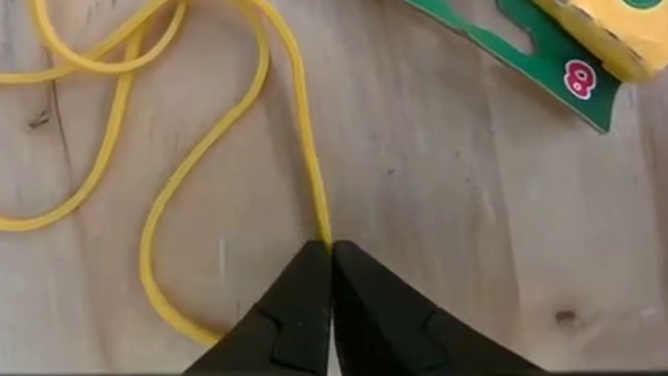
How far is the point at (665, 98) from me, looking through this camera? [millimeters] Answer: About 114 millimeters.
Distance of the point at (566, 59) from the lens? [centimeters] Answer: The depth is 10.6 centimeters.
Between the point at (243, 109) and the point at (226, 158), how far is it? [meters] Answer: Around 0.011 meters.
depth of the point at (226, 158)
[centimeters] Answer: Roughly 10.7 centimeters from the viewpoint.
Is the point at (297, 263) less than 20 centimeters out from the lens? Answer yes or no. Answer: yes
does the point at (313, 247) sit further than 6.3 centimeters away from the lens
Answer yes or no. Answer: yes
